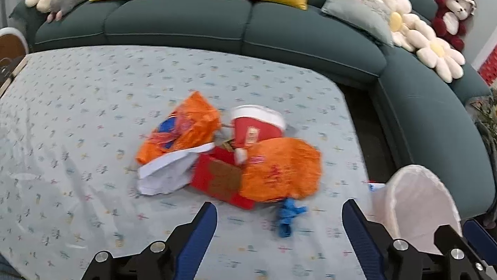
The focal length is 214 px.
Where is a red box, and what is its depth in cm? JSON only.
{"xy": [217, 179], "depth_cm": 26.3}
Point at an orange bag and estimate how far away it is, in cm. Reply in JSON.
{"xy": [281, 170], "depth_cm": 27.2}
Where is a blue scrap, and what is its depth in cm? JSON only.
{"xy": [289, 217], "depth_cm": 27.2}
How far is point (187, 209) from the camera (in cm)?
25.7
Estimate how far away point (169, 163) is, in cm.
23.9
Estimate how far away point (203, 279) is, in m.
0.209
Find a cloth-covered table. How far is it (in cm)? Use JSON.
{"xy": [104, 114], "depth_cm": 29.5}
